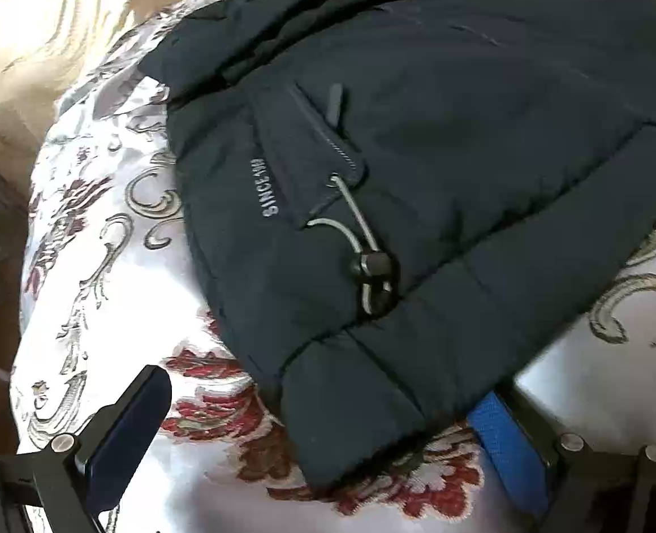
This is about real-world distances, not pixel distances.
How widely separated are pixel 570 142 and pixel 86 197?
377mm

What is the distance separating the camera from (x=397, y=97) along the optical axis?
0.502 feet

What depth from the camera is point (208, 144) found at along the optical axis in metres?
0.248

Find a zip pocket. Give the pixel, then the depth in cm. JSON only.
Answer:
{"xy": [327, 124], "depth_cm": 15.8}

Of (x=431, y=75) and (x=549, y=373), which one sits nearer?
(x=549, y=373)

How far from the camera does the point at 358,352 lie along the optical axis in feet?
0.329

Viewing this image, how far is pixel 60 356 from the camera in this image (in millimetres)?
172

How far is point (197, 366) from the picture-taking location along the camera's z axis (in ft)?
0.461

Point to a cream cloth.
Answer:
(28,5)

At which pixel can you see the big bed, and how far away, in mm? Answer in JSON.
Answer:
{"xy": [106, 226], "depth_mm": 221}

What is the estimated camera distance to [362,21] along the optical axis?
284 mm

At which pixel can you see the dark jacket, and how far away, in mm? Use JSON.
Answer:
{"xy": [463, 146], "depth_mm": 129}

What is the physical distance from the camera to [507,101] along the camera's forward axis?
133 mm

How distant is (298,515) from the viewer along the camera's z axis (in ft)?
0.262

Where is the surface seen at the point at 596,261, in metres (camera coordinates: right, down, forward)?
(0.088, -0.002, 0.089)

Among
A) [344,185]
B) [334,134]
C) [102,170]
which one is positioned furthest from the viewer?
[102,170]

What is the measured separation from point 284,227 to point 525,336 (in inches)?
3.90

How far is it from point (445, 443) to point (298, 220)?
9.8cm

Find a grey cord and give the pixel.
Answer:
(357,213)

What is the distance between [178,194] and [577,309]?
25.0 centimetres

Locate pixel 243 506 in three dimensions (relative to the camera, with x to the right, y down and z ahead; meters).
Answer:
(-0.025, 0.073, 0.086)

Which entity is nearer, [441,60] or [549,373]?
[549,373]
